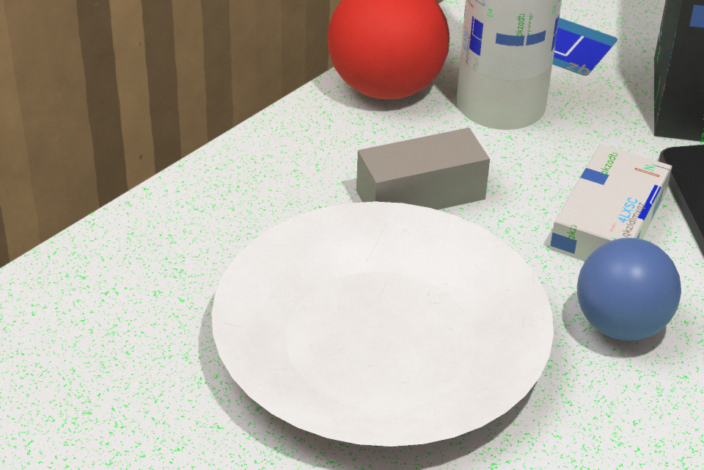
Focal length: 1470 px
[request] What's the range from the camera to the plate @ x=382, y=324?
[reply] Maybe 32.4 inches.
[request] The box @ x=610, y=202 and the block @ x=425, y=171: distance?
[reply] Best guess: 4.4 inches.
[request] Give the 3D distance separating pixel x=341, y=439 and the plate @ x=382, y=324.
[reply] Roughly 4.1 inches in a straight line.
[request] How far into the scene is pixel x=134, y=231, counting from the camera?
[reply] I'd say 34.7 inches.
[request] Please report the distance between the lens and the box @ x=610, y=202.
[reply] Roughly 34.5 inches from the viewpoint.
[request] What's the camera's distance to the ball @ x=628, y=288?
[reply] 31.0 inches.
